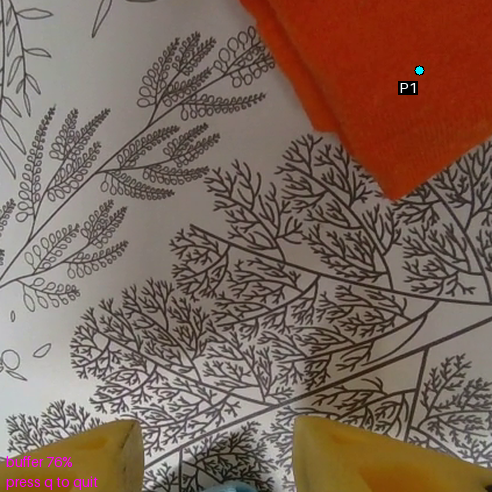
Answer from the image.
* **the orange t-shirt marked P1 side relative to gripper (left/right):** right
